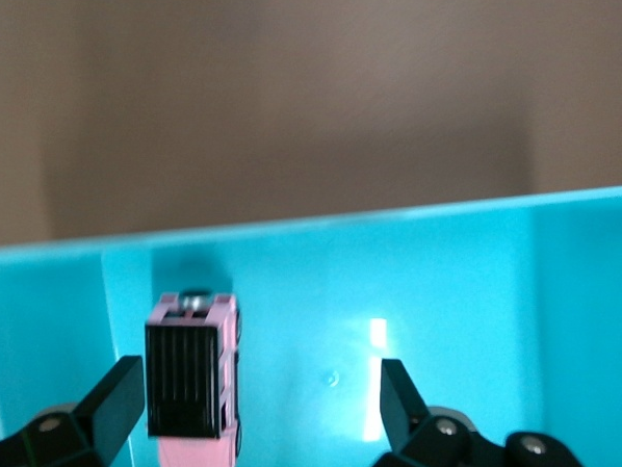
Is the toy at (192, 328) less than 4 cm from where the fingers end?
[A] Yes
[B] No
B
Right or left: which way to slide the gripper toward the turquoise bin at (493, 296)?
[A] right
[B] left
A
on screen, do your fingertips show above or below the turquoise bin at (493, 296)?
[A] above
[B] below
B
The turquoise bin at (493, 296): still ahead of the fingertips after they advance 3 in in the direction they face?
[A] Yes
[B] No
A
